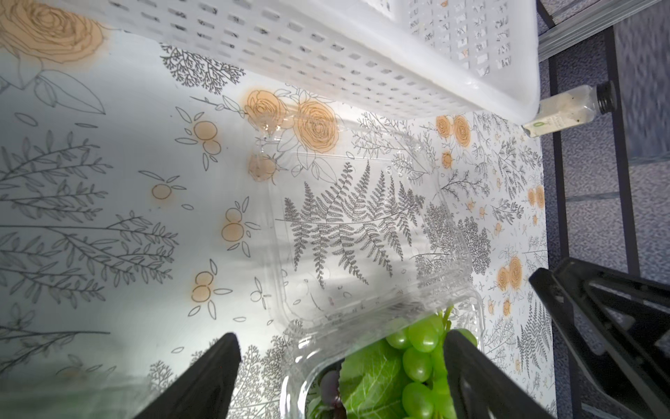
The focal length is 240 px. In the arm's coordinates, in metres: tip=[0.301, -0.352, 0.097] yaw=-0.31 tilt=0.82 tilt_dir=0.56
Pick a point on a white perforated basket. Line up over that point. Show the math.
White perforated basket: pixel (406, 58)
Where the gripper would land: (272, 300)
Error right in the picture ≈ 0.015 m
Error up in the picture ≈ 0.106 m
Picture right, in the arm's axes = (cos(yaw), sin(yaw)) = (cos(-0.31), sin(-0.31)) = (0.952, -0.305)
Picture up, in the arm's axes = (-sin(yaw), cos(yaw)) = (0.305, 0.952)
Move = error right * picture right + error up * picture up = 0.015 * (0.952, -0.305) + 0.106 * (0.305, 0.952) = (0.047, 0.096) m
Target = tip + move = (0.301, -0.352) + (0.047, 0.096) = (0.348, -0.256) m
Distance to move = sqrt(0.047^2 + 0.096^2) = 0.107 m
Lined up before the move (within 0.02 m)? 0.107 >= 0.02, so no
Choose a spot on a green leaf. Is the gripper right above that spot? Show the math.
Green leaf: pixel (373, 377)
Where the gripper would land: (272, 300)
Error right in the picture ≈ 0.041 m
Error up in the picture ≈ -0.035 m
Picture right, in the arm's axes = (cos(yaw), sin(yaw)) = (cos(-0.31), sin(-0.31)) = (0.952, -0.305)
Picture up, in the arm's axes = (-sin(yaw), cos(yaw)) = (0.305, 0.952)
Move = error right * picture right + error up * picture up = 0.041 * (0.952, -0.305) + (-0.035) * (0.305, 0.952) = (0.028, -0.046) m
Target = tip + move = (0.301, -0.352) + (0.028, -0.046) = (0.329, -0.398) m
Distance to move = sqrt(0.028^2 + (-0.046)^2) = 0.054 m
Lined up (within 0.02 m)? 0.054 >= 0.02, so no
